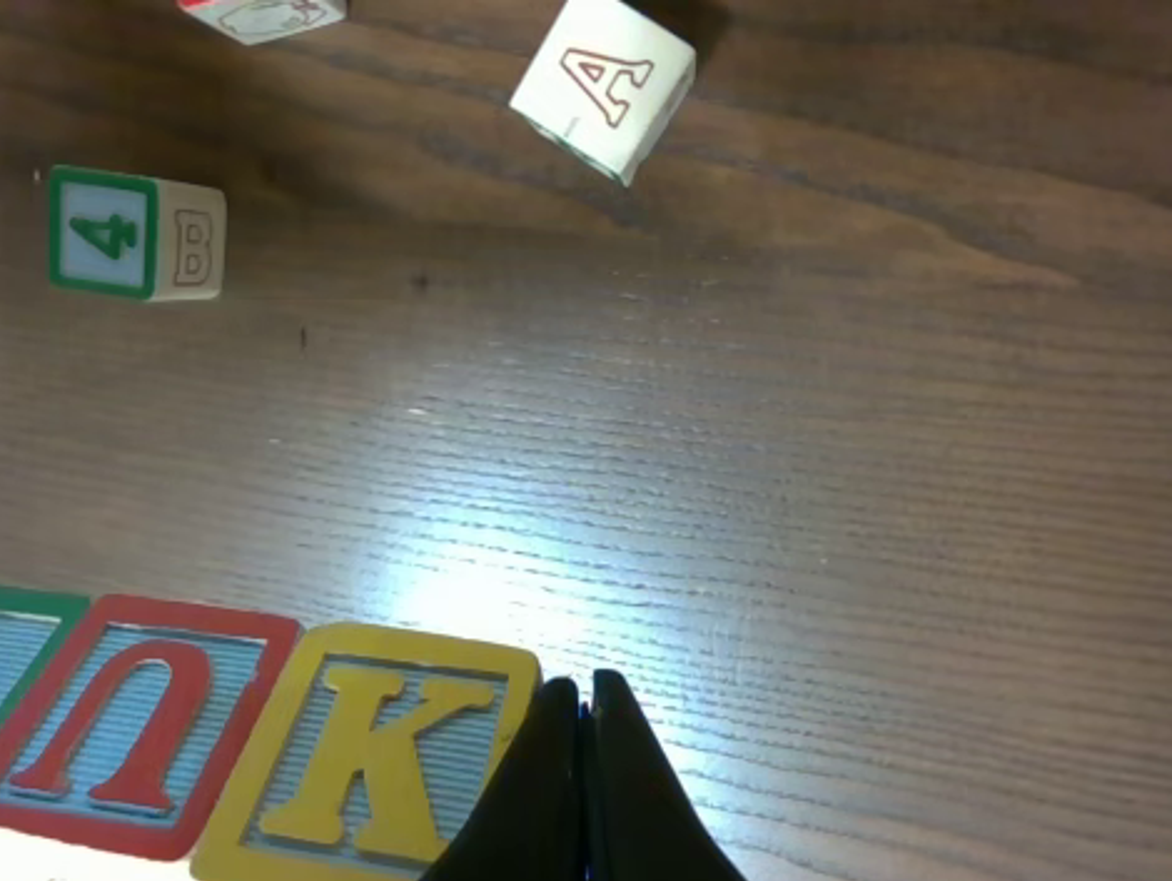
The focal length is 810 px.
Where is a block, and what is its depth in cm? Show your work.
Pixel: (609, 76)
Endpoints: (545, 46), (666, 121)
Apparent size = sqrt((666 - 545)^2 + (121 - 46)^2) = 142 px
Real size: about 3.0 cm
Distance = focal length * real size / apparent size = 810 * 3.0 / 142 = 17.1 cm
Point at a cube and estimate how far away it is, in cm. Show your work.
Pixel: (133, 225)
Endpoints: (126, 299), (143, 177)
Apparent size = sqrt((143 - 126)^2 + (299 - 177)^2) = 123 px
Real size: about 2.9 cm
Distance = focal length * real size / apparent size = 810 * 2.9 / 123 = 19.1 cm
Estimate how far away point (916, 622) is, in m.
0.216
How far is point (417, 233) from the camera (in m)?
0.214
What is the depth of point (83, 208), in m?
0.195
